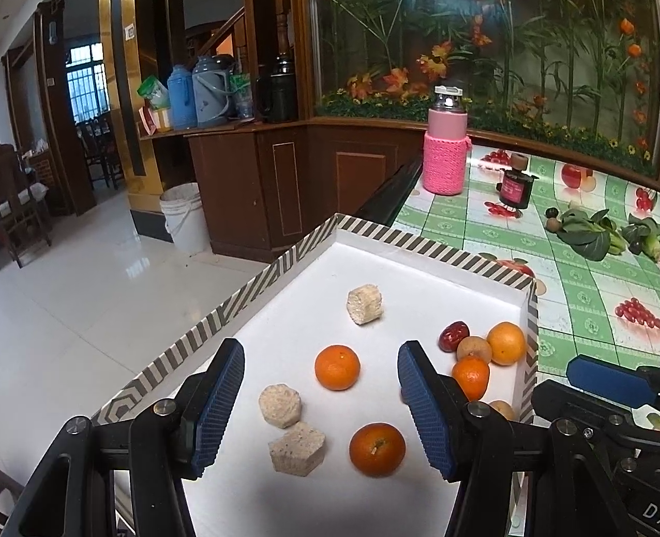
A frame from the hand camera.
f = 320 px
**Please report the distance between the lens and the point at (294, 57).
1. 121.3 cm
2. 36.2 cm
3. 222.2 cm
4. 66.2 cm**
1

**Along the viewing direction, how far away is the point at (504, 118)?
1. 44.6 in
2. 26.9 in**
1

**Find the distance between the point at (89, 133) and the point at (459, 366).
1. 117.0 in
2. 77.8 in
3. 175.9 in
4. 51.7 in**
3

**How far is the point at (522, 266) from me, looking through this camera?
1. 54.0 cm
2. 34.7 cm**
2

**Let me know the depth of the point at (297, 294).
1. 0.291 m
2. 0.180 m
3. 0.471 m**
1

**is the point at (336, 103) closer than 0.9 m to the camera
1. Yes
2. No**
2

